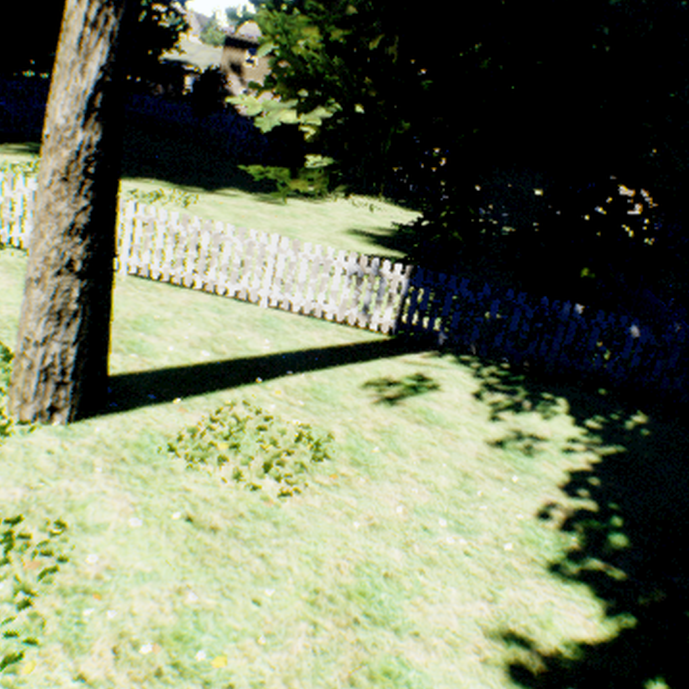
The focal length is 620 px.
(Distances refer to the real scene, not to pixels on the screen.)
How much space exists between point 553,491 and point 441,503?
4.82ft

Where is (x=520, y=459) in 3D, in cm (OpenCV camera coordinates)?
(219, 136, 769)

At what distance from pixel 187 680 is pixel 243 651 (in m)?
0.39

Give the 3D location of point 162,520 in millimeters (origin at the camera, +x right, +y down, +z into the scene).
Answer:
(-1493, 1425, 5751)

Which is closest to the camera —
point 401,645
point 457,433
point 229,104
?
point 401,645

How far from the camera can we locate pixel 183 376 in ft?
26.8

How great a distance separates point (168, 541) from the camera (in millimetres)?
5537

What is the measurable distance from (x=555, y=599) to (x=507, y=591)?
433mm

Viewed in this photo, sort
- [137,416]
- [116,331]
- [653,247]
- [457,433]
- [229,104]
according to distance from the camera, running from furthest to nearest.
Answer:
[229,104] → [653,247] → [116,331] → [457,433] → [137,416]

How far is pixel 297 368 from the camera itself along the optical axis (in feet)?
29.3

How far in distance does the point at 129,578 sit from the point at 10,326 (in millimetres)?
4851

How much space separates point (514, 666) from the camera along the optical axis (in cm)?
492

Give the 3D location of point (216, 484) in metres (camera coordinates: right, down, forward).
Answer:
(-1.17, 1.26, 6.31)

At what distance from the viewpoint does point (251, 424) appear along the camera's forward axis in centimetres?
740

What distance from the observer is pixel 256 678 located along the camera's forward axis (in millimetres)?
4542

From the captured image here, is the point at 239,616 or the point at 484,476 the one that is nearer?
the point at 239,616

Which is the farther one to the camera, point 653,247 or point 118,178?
point 653,247

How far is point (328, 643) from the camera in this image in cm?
486

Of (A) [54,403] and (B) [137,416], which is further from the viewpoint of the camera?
(B) [137,416]

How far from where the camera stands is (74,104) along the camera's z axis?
5.64m

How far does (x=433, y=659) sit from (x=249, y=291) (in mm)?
7144

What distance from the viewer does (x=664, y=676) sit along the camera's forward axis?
16.5ft

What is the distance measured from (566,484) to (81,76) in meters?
6.67
